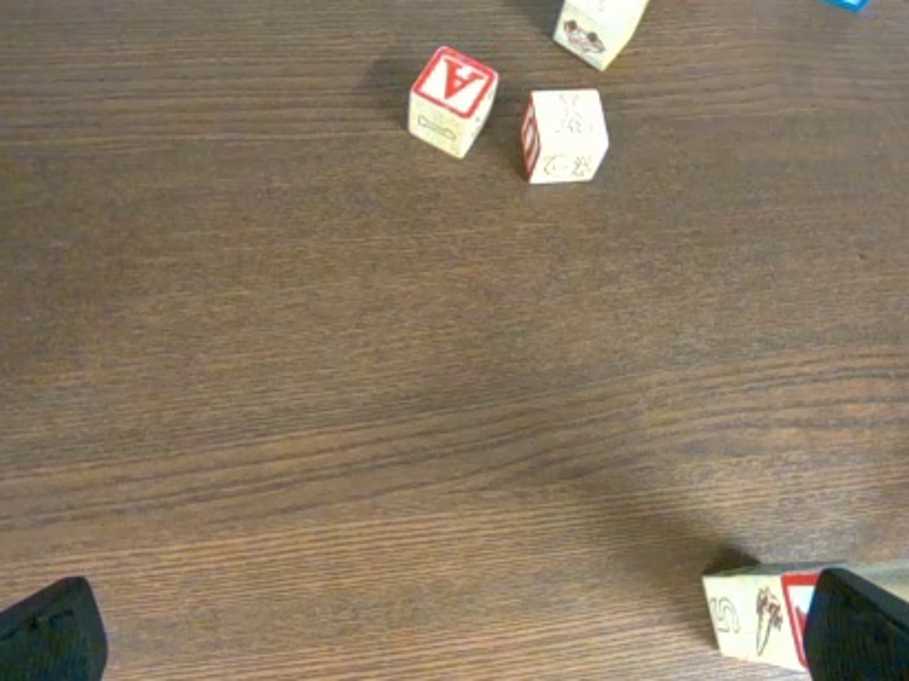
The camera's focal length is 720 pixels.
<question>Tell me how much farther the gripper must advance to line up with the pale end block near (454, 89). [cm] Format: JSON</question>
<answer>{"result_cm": 26.4}</answer>
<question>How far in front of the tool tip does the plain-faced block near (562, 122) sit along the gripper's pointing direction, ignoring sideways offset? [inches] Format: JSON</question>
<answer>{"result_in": 10.2}</answer>
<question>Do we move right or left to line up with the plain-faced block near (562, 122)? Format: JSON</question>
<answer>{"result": "right"}</answer>
